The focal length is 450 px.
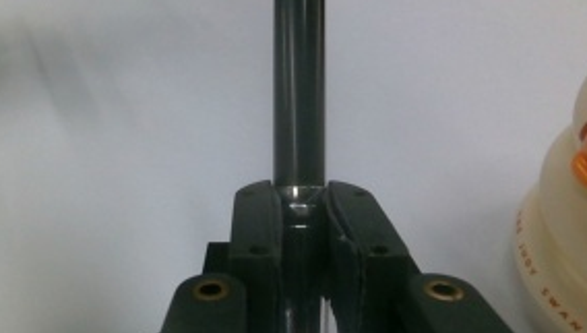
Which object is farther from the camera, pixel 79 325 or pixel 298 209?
pixel 79 325

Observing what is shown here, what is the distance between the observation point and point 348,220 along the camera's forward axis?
0.084 m

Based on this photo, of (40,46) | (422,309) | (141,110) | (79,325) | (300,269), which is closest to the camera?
(422,309)

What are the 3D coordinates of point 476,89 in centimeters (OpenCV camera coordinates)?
(11.3, -4.7, 29.1)

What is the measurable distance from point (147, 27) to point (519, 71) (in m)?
0.281

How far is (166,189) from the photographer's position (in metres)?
0.247

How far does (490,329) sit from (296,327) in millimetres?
39

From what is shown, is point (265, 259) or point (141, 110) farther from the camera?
point (141, 110)

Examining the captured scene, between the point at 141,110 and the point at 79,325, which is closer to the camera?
the point at 79,325

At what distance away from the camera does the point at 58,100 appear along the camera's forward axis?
312mm

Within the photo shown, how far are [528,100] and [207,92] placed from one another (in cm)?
20.1

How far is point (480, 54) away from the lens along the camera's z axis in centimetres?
31.5

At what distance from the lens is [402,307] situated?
71 mm

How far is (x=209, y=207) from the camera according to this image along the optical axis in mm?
236

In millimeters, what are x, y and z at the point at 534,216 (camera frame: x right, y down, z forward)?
(97, 20, 188)

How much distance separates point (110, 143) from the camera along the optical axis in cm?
27.6

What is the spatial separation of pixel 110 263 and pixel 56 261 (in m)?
0.029

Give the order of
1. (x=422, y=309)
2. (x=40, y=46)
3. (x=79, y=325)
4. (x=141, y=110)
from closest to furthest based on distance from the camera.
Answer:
(x=422, y=309) < (x=79, y=325) < (x=141, y=110) < (x=40, y=46)

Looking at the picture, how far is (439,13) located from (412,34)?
0.035m

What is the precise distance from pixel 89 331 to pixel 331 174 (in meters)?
0.143

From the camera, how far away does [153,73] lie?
327mm

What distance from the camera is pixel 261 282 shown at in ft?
0.236

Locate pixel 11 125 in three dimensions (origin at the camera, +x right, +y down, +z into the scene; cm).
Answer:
(-19.5, -2.9, 29.6)
